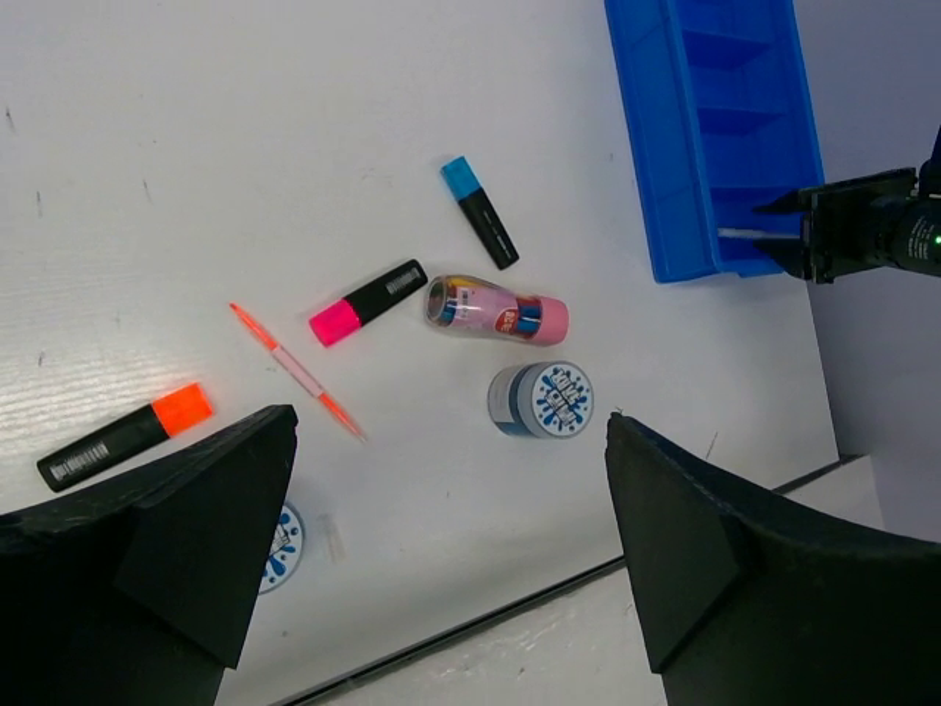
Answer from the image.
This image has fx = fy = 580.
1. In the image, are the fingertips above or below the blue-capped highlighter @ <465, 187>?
below
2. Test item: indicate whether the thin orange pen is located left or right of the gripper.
left
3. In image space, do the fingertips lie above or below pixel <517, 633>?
above
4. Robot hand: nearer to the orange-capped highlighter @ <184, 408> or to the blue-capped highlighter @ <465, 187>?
the orange-capped highlighter
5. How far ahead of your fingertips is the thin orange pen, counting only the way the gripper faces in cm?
about 19.7 cm
